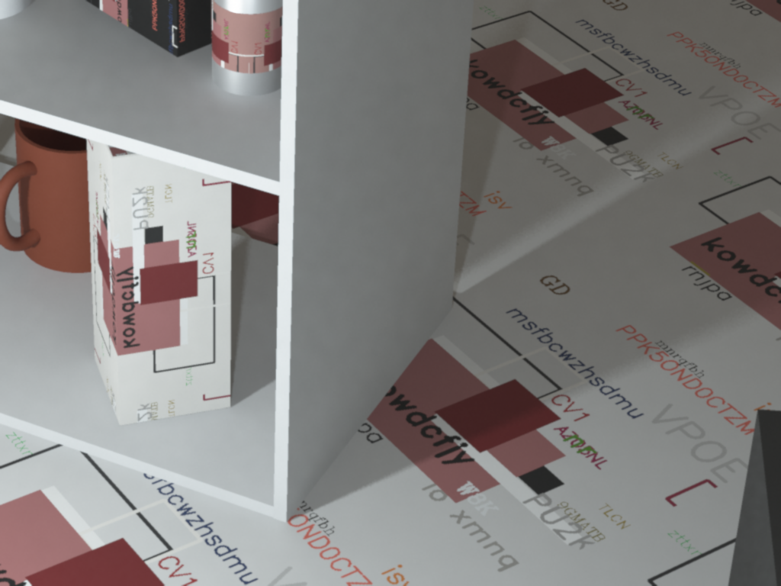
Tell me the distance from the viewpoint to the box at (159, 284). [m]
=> 1.45 m
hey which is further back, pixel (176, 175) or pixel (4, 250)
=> pixel (4, 250)
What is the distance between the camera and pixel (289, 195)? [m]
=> 1.31 m
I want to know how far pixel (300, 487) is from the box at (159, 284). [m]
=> 0.15 m
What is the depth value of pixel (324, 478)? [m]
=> 1.48 m
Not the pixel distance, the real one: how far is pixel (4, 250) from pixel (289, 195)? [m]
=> 0.40 m
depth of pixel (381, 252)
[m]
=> 1.47 m
